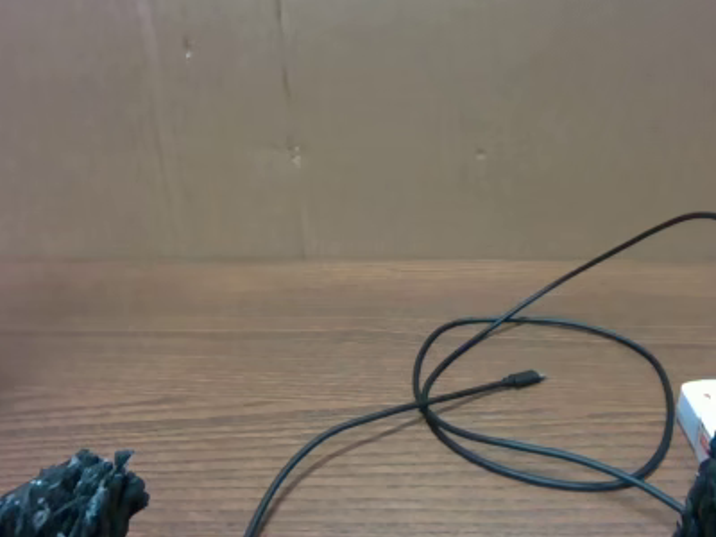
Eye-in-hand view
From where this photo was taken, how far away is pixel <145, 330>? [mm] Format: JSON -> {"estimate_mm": 542}
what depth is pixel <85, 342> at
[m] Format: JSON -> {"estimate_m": 0.531}
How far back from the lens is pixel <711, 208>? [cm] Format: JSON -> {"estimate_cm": 56.6}
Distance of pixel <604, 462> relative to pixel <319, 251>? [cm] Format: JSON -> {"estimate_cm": 39.8}
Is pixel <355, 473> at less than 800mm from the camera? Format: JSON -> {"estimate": true}
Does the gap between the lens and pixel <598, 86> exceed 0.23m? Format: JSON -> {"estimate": true}
